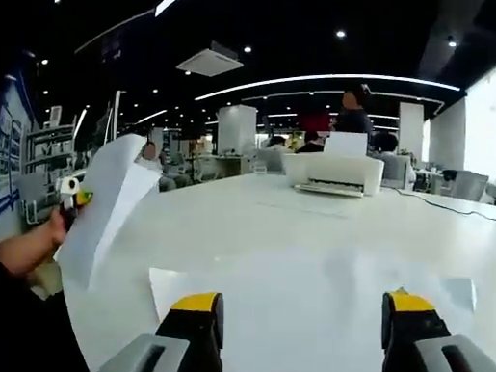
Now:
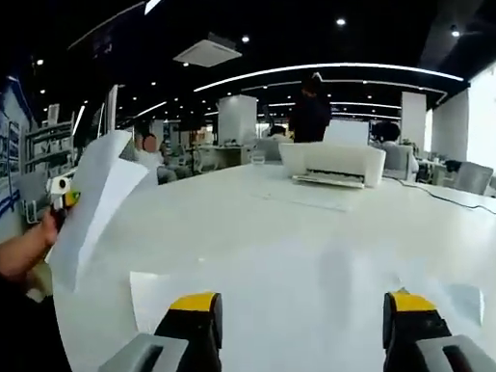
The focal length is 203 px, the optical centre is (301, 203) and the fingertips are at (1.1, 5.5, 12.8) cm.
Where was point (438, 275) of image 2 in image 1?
[436, 274]
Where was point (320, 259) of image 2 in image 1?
[322, 264]
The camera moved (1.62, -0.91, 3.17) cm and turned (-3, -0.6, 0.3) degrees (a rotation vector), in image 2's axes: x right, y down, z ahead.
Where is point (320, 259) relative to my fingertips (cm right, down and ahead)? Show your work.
Same point in image 1: (322, 264)
Lens distortion: small
With the camera's turn undone = (322, 264) rotated by (3, 0.6, -0.3) degrees = (324, 253)
Shift in y = 253 - 259 = -6 px, too small to triangulate
Depth by eye ≈ 28.4 cm
Right of the camera ≈ 2.6 cm
Down from the camera ≈ 8.1 cm
From the fingertips = (right, down, depth) - fingertips = (2.6, 8.1, 28.4) - (1.1, 5.5, 12.8) = (1.5, 2.6, 15.6) cm
Between the fingers? no
